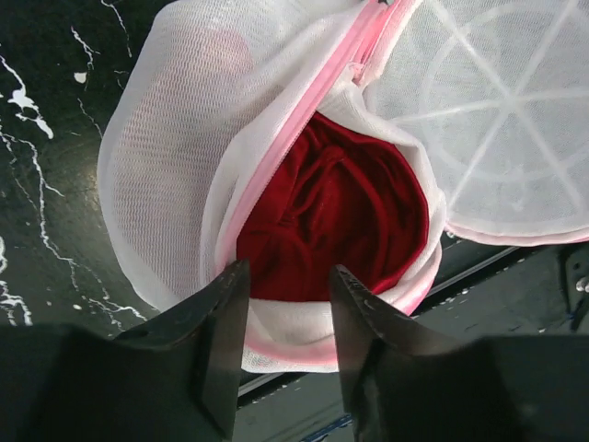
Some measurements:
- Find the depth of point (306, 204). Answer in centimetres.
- Point (306, 204) appears at a camera distance of 19.5 cm.
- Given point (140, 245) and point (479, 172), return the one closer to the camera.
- From the camera's viewpoint, the closer of point (140, 245) and point (479, 172) is point (140, 245).
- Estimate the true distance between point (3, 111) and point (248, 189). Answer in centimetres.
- Going straight from point (3, 111) to point (248, 189) covers 15.1 cm.
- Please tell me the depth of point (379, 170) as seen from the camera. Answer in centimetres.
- The range from the camera to point (379, 170) is 18.2 cm.
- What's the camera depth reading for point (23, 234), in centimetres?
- Point (23, 234) sits 20.0 cm from the camera.
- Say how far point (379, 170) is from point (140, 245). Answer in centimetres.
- The estimated distance from point (140, 245) to point (379, 170) is 12.0 cm.
